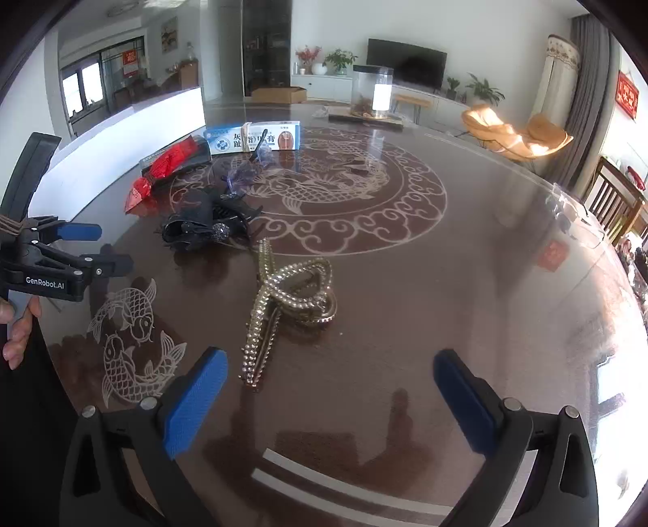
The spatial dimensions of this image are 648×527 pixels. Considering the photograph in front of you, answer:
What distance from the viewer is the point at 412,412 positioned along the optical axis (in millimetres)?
121

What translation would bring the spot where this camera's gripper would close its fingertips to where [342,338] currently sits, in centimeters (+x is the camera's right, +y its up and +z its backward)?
(0.7, 0.0, -2.1)

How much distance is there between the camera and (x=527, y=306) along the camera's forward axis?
16.9cm

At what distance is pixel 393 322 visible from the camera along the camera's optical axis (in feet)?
0.520

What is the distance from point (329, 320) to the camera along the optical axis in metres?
0.156

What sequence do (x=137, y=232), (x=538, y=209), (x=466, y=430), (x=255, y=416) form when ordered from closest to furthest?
(x=466, y=430)
(x=255, y=416)
(x=137, y=232)
(x=538, y=209)

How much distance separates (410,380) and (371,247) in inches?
4.33

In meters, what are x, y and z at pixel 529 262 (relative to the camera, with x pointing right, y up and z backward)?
(0.219, 0.018, -0.206)

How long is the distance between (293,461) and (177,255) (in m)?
0.181

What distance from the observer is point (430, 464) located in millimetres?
100

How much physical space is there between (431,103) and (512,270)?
2742 millimetres

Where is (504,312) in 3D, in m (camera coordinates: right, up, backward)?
(0.142, -0.028, -0.165)

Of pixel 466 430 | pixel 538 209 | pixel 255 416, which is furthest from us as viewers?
pixel 538 209

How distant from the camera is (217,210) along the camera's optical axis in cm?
19.3

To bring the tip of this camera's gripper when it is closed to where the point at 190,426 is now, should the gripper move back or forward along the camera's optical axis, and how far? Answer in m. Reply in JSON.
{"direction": "back", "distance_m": 0.060}

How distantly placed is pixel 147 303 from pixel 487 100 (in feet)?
9.990

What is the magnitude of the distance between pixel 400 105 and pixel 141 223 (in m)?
2.799

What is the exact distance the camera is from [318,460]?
10.3 cm

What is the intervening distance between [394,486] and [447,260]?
0.175 m

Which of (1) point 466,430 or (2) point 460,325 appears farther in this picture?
(2) point 460,325

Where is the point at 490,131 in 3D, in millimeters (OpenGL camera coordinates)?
(1153, 1045, -1273)

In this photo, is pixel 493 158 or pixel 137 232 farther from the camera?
pixel 493 158

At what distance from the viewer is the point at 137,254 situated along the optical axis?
0.186 metres

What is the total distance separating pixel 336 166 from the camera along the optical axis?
0.965 feet

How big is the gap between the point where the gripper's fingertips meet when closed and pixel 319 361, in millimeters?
17

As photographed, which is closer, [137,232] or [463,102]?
[137,232]

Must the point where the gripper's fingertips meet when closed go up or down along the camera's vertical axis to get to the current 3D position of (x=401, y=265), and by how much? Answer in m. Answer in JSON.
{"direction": "up", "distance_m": 0.046}
